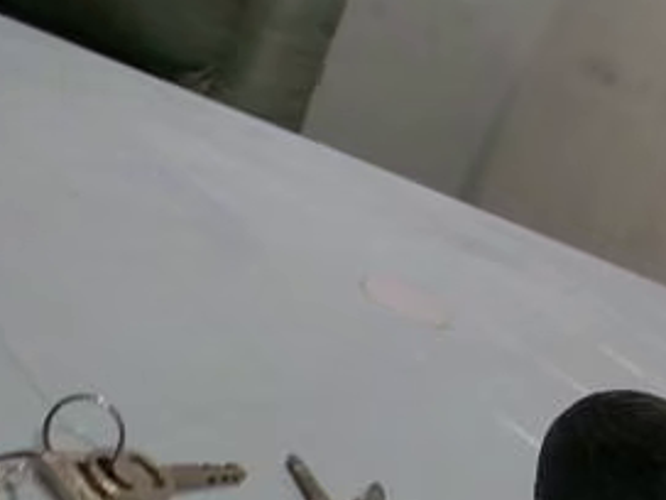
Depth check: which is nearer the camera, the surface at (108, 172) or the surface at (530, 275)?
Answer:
The surface at (108, 172), I think.
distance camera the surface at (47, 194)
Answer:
Around 42.5 centimeters.
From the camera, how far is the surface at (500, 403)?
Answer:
Around 43.7 centimeters.
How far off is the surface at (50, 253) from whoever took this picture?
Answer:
That's 36.1 centimeters.
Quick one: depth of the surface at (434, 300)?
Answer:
Depth: 54.7 centimeters.
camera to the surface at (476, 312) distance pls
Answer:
Somewhere near 56.3 centimeters.
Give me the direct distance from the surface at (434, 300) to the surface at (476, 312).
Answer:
Roughly 2.9 centimeters.
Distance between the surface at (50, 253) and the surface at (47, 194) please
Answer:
Approximately 7.1 centimeters.
